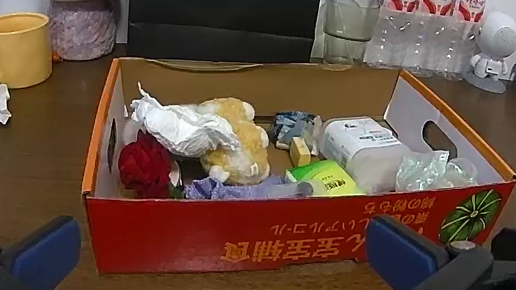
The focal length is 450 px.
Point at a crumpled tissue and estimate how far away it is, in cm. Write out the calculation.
Location: (185, 123)
Endpoints: (128, 111), (240, 146)
Apparent size = sqrt((240 - 128)**2 + (146 - 111)**2) = 117 px
Real size ~ 9.3 cm
Depth = focal length * real size / apparent size = 450 * 9.3 / 117 = 35.8 cm
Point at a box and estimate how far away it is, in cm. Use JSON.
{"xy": [287, 230], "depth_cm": 29.2}
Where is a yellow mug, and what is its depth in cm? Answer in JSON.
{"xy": [17, 57], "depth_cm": 52.6}
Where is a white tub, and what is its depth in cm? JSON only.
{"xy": [365, 149], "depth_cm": 39.1}
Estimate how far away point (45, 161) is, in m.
0.413
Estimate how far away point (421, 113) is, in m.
0.466
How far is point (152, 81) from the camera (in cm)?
47.9
